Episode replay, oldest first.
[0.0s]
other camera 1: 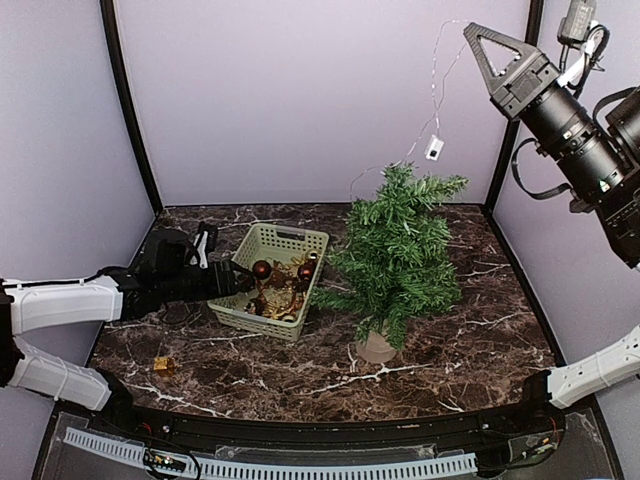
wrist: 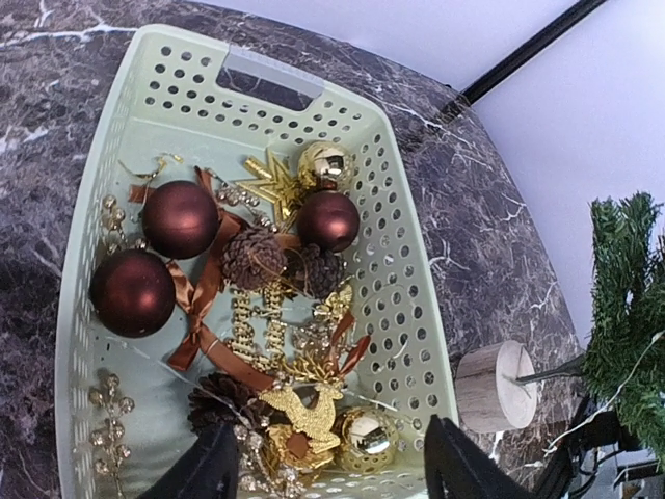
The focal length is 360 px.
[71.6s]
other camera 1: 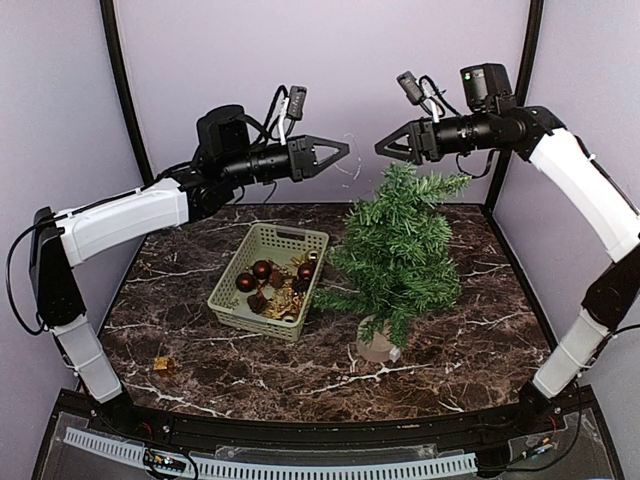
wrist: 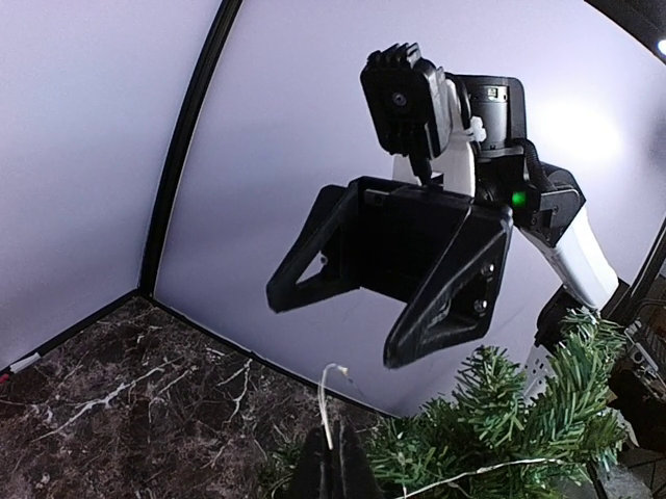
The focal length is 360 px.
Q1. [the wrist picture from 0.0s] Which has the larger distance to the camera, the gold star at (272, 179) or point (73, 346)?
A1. The more distant is the gold star at (272, 179).

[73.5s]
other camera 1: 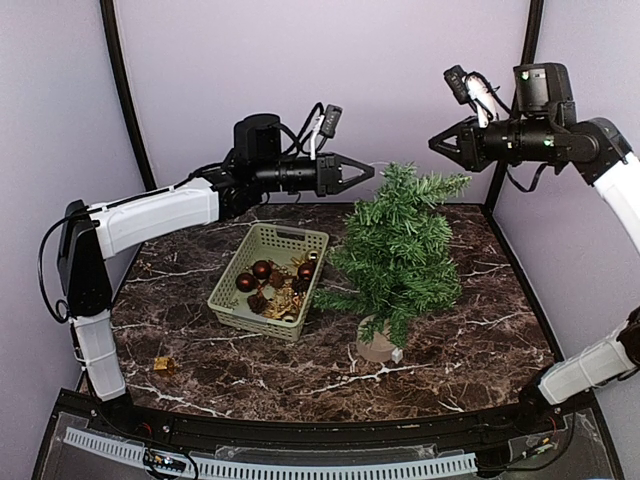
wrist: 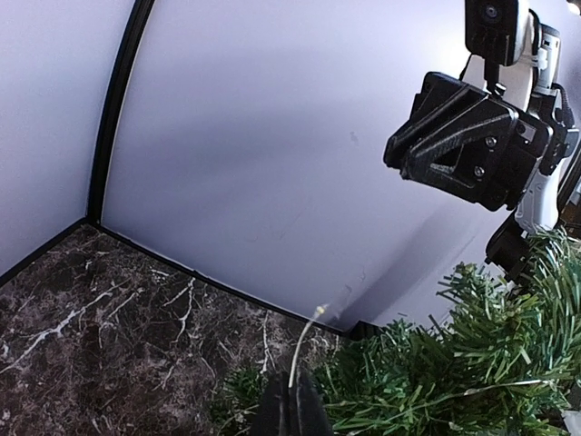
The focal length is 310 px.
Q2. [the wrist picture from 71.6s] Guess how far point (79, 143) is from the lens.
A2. That's 43.6 cm.

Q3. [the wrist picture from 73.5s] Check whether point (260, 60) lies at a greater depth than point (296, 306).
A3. no

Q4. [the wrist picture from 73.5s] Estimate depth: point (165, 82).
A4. It's roughly 56.4 cm from the lens.

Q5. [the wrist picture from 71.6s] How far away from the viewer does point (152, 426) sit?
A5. 45.5 cm or so.

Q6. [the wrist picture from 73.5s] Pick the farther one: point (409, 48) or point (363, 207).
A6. Point (363, 207) lies farther out.

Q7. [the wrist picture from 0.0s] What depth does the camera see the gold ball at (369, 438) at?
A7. Estimated at 20.6 cm.

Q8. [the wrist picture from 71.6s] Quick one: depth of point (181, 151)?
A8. Somewhere near 68.3 cm.

